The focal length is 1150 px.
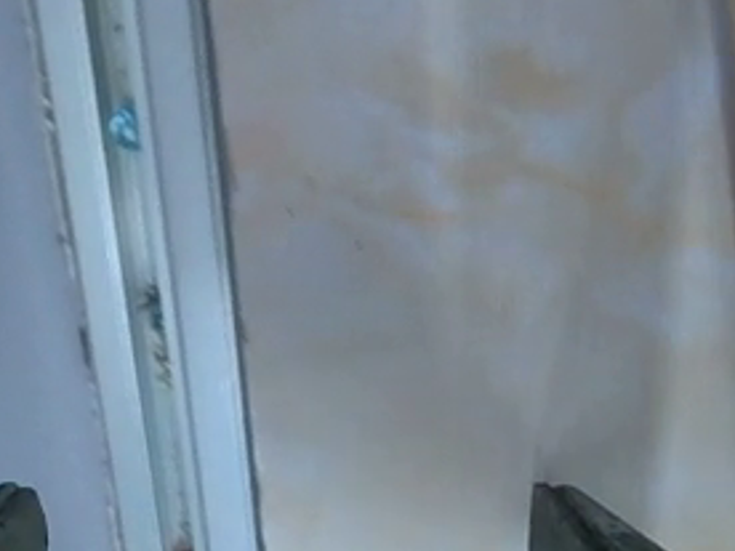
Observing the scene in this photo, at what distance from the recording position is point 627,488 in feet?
0.479

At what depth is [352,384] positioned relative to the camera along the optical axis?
155 millimetres

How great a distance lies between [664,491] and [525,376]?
2.2 centimetres

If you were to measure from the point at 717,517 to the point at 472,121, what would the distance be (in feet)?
0.188

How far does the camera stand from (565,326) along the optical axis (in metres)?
0.141

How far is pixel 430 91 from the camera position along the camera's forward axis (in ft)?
0.446

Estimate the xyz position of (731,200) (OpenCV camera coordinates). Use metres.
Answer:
(0.039, -0.008, 0.128)

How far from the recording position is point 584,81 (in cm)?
12.9

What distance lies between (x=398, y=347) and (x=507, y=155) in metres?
0.030

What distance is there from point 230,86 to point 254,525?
7.0 centimetres

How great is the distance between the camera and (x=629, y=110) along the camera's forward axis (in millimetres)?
129

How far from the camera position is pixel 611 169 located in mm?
132

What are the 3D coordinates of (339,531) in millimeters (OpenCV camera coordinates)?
(-4, 37, 165)

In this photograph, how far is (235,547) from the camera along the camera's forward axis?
183 millimetres

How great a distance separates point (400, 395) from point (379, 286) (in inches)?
0.61

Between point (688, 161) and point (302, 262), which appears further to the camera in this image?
point (302, 262)

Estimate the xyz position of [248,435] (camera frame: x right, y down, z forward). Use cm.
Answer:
(-1.8, 2.4, 16.8)

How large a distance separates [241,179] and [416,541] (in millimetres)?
56

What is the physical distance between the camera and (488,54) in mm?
132
